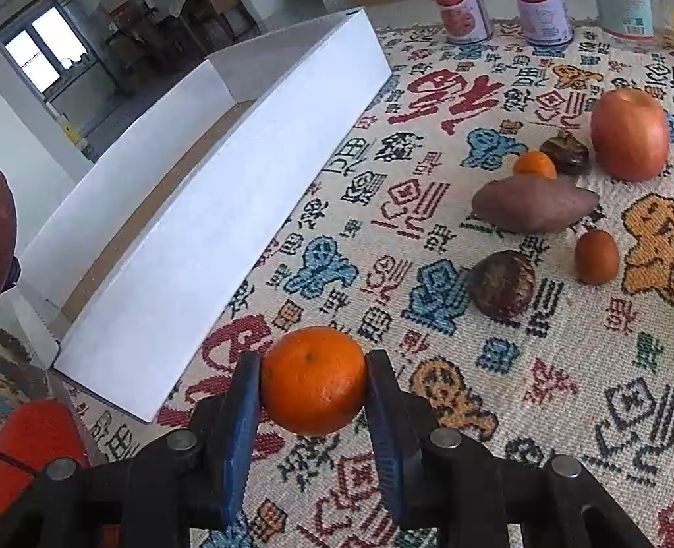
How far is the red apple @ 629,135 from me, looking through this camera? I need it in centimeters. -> 21.0 cm
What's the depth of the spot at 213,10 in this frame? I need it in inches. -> 136.5 in
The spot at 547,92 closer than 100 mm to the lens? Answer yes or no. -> No
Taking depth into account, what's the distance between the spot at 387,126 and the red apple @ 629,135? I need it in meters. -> 0.254 m
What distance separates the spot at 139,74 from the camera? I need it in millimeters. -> 4233 mm
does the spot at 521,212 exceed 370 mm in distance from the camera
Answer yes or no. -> No
